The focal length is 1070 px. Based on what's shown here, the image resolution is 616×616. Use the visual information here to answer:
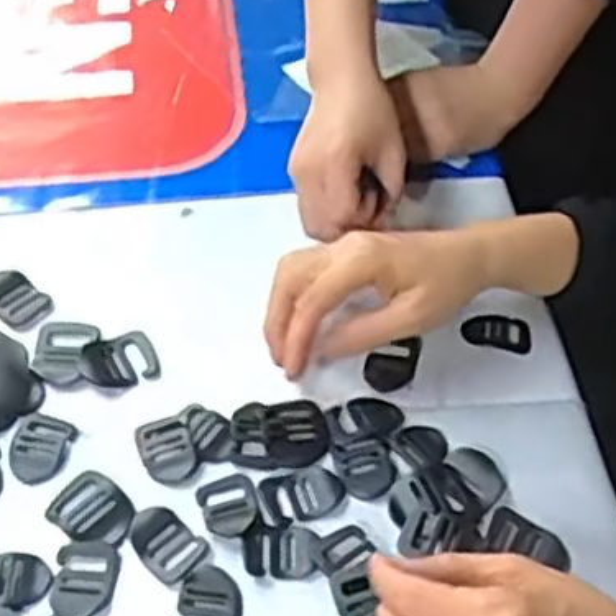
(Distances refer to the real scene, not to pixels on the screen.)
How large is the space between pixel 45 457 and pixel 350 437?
0.552 feet

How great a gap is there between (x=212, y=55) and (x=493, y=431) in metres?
0.377

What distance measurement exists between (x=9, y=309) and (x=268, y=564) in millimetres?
237

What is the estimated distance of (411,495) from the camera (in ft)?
1.870

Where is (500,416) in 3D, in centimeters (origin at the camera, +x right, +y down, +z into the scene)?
(11.0, 6.2, 60.8)

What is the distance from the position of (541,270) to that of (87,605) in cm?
32.2

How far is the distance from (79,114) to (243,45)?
5.32 inches

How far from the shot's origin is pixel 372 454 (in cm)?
59.1

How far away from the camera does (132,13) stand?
33.65 inches

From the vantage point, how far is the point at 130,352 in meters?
0.640

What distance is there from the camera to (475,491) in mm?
579

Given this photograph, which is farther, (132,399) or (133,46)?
(133,46)

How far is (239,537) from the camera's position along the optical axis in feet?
1.814

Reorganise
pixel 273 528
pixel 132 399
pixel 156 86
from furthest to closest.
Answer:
pixel 156 86 > pixel 132 399 > pixel 273 528

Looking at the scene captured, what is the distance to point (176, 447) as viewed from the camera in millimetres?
593

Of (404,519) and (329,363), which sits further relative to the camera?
(329,363)

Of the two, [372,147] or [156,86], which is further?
[156,86]

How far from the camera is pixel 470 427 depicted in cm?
60.4

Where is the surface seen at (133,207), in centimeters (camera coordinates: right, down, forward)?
(-11.5, -6.6, 71.8)

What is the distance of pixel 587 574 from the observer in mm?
562

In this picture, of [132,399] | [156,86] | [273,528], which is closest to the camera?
[273,528]

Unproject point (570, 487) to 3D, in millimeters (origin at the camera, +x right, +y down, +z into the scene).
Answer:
(144, 98, 580)

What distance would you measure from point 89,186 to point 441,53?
29.2 centimetres
